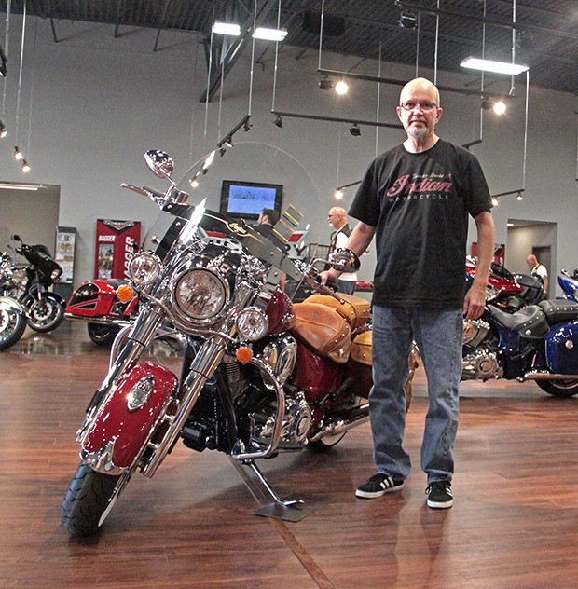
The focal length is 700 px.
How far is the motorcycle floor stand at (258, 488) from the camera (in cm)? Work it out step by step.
Endpoints: (230, 458), (305, 517)
Real size ≈ 31.2 cm
Size in pixels = √((305 − 230)² + (517 − 458)²) = 95 px
Distance = focal length × real size / size in pixels = 700 × 31.2 / 95 = 229.9 cm
